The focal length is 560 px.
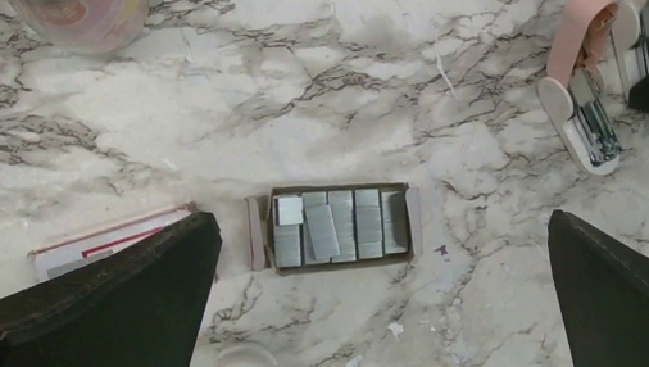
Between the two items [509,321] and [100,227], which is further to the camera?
[509,321]

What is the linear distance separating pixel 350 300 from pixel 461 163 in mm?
92

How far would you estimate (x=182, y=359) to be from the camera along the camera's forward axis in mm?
133

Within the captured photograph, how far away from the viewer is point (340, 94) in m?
0.28

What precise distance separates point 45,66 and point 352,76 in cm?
14.1

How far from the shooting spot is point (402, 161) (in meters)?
0.29

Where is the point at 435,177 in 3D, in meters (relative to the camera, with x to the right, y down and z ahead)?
(0.059, -0.003, 0.290)

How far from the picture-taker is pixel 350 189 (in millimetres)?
281

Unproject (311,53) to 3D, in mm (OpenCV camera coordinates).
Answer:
(-6, -66, 284)

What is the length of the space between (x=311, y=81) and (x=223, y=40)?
4.6 cm

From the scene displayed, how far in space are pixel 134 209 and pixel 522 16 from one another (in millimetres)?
227

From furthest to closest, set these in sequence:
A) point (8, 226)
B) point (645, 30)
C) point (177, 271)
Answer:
point (645, 30), point (8, 226), point (177, 271)

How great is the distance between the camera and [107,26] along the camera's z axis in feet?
0.78

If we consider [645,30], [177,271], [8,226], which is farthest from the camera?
[645,30]

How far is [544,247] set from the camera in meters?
0.30

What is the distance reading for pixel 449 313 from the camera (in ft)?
0.95

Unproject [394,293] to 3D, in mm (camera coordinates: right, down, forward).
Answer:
(37, 56, 286)

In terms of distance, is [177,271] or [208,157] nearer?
[177,271]

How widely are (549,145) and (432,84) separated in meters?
0.08

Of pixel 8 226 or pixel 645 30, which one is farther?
pixel 645 30

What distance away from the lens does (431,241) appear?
0.948 feet

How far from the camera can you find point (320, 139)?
28.4cm

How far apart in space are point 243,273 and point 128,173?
7.0cm
